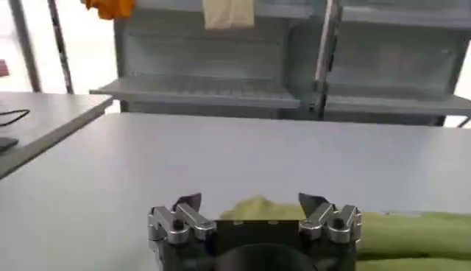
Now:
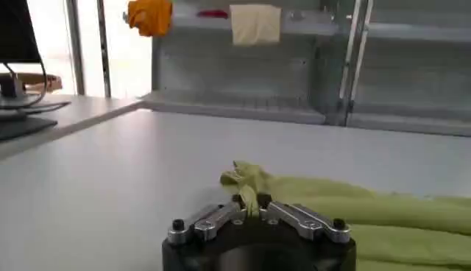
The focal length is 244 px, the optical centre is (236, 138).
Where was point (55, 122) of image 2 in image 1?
[16, 141]
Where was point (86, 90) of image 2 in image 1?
[40, 78]
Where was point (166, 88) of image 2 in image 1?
[134, 73]
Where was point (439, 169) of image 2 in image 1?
[414, 169]
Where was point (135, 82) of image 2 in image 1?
[98, 69]
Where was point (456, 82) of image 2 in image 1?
[418, 62]
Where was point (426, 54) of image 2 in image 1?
[393, 34]
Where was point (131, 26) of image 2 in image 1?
[88, 7]
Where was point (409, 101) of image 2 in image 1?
[377, 81]
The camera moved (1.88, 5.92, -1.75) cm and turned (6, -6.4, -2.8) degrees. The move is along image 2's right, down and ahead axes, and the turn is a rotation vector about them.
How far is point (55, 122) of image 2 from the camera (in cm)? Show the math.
Same point in image 1: (16, 141)
Lens distortion: small
Corrected for the turn = (16, 141) rotated by (-6, 6.4, 2.8) degrees = (60, 156)
Disparity in y = 156 - 122 = 34 px
Pixels from centre = 156 - 138 = 18 px
Depth = (focal length · move down - pixels from centre · move ahead) / disparity = (244 · 5.92 - 18 · (-1.75)) / 34 = (1444.48 - (-31.5)) / 34 = 1475.98 / 34 = 43.4 cm
